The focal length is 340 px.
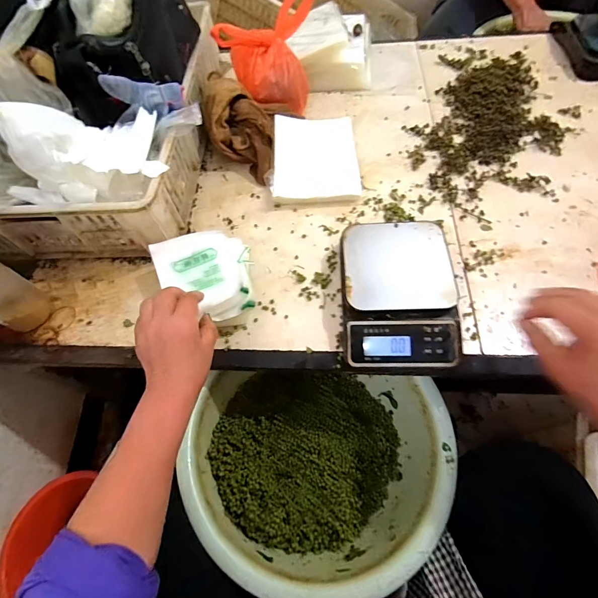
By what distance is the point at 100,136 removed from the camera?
48.1cm

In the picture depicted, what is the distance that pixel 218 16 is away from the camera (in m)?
0.914

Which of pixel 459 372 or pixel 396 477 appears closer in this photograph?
pixel 459 372

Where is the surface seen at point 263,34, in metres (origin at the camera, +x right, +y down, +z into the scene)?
(-0.069, -0.510, 0.650)

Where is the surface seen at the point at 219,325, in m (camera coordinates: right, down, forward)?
(-0.118, 0.039, 0.502)

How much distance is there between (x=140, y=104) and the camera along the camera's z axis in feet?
1.721

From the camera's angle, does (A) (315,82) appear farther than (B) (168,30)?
Yes

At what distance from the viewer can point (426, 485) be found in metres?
0.470

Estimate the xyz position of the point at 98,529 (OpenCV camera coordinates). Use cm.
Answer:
(-16.2, 18.7, 27.2)

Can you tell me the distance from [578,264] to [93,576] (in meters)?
0.686

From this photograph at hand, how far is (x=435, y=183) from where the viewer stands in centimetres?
60.2

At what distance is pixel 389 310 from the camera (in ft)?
1.471

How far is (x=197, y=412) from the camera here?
497 mm

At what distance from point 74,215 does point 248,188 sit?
0.285 m

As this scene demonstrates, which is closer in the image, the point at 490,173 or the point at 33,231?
the point at 33,231

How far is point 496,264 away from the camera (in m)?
0.516

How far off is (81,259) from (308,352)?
16.61 inches

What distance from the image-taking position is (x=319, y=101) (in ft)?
2.421

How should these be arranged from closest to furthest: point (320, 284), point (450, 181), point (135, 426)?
1. point (135, 426)
2. point (320, 284)
3. point (450, 181)

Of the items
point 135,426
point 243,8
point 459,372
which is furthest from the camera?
point 243,8

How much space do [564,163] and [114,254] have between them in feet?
2.658

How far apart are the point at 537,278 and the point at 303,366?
37.2cm

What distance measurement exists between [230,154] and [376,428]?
0.565 metres
